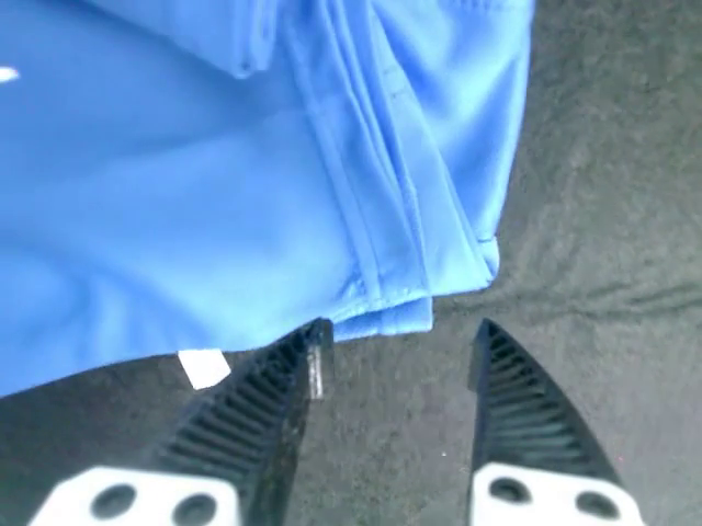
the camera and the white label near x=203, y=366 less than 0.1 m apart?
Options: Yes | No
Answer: No
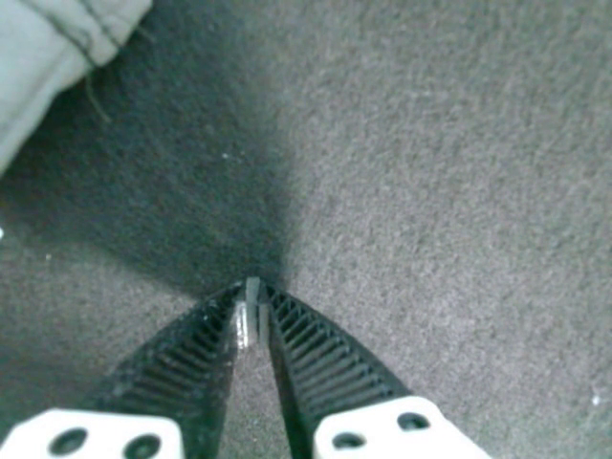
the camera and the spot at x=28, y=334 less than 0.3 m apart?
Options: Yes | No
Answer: Yes
